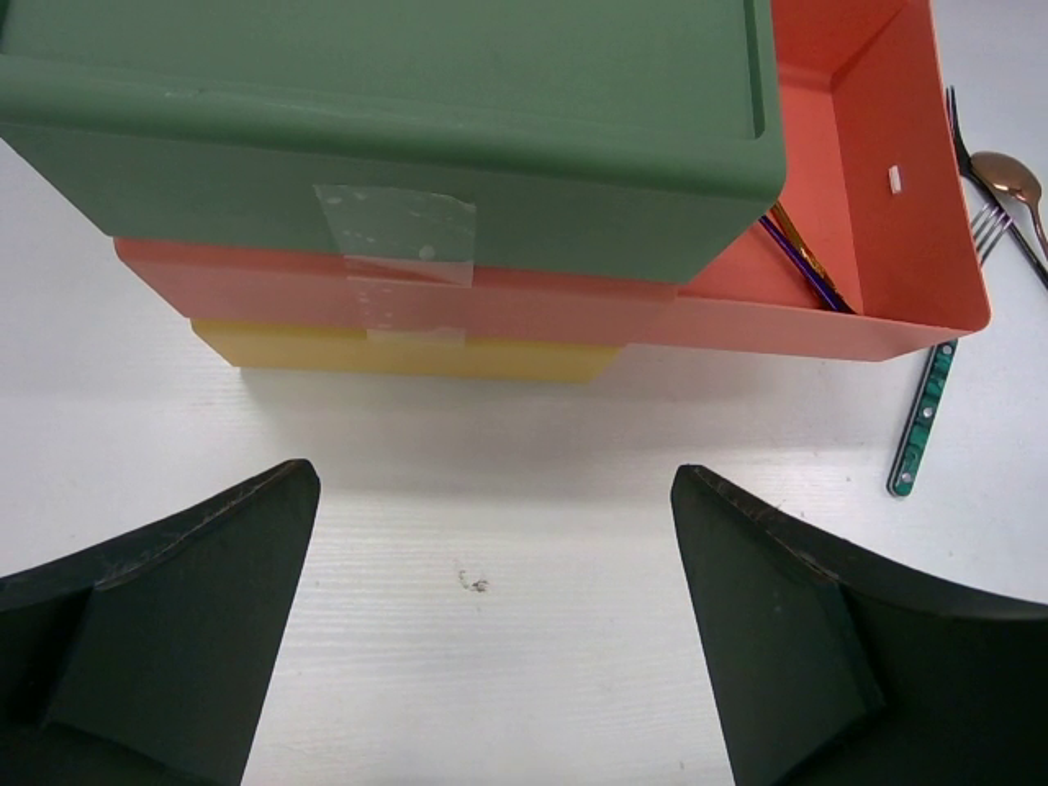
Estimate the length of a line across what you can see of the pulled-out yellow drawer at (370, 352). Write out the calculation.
True size ≈ 18.9 cm
Edges: (207, 343), (604, 367)
Apparent size = √((604 − 207)² + (367 − 343)²) = 398 px
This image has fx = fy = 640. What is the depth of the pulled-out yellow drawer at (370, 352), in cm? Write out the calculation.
Distance = focal length × true size / apparent size = 640 × 18.9 / 398 = 30.4 cm
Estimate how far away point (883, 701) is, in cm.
6.6
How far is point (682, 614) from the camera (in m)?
0.349
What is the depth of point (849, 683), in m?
0.073
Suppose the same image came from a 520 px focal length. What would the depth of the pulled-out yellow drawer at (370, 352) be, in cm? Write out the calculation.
Distance = focal length × true size / apparent size = 520 × 18.9 / 398 = 24.7 cm
